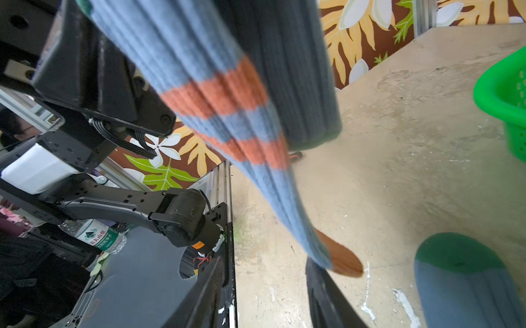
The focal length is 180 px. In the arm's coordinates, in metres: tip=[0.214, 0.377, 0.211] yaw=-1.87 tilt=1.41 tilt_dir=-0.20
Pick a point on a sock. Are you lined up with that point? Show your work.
Sock: pixel (466, 286)
Going straight down, the gripper lands: below the image
Error right in the image ≈ 0.125 m
Error up in the image ≈ 0.034 m
Image right, in the arm's axes = (cos(yaw), sin(yaw)) = (cos(-1.87), sin(-1.87)) = (-0.295, -0.956)
Image up, in the arm's axes = (-sin(yaw), cos(yaw)) = (0.956, -0.295)
Move = error right · image right + error up · image up = 0.125 · (-0.295, -0.956) + 0.034 · (0.956, -0.295) = (-0.004, -0.130) m
Goal = tip + move = (0.214, 0.377) + (-0.004, -0.130) = (0.210, 0.247) m
Distance to move = √((-0.004)² + (-0.130)²) = 0.130 m
Lined up (within 0.02 m)? 0.130 ≥ 0.02, so no
